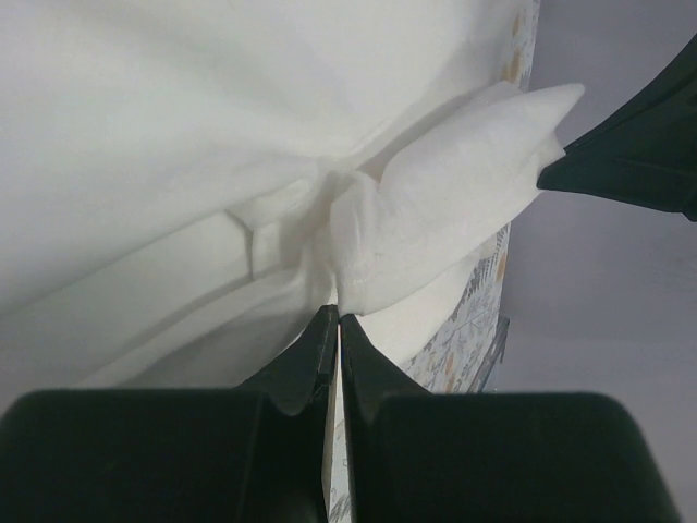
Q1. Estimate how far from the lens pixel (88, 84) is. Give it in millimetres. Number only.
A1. 83

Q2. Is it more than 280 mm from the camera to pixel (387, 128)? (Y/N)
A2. N

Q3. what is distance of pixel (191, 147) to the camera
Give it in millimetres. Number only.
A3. 107

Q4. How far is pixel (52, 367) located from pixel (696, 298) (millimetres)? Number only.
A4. 611

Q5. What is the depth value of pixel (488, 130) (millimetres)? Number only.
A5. 201

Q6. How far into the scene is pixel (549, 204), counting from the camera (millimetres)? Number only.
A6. 509

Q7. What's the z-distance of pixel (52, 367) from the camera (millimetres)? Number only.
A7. 91

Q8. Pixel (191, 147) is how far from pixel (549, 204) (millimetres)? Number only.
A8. 496

